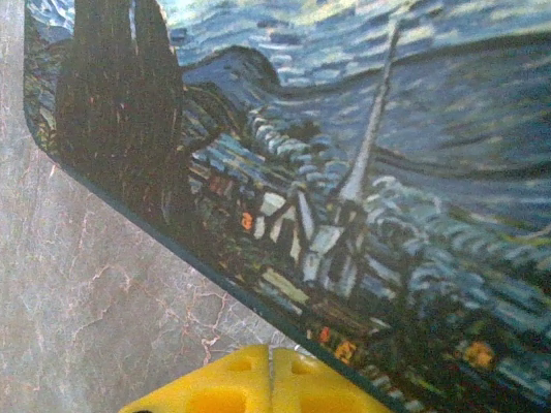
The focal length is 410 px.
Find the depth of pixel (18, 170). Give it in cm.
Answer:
I'd say 30.7cm.
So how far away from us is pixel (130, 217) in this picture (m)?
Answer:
Around 0.084m.
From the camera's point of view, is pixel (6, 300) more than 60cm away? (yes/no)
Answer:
no
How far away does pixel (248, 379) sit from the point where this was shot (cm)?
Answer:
Pixel (248, 379) sits about 7.4cm away.
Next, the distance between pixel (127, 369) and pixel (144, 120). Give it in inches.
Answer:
Roughly 8.4in.
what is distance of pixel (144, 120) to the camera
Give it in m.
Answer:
Roughly 0.076m from the viewpoint.
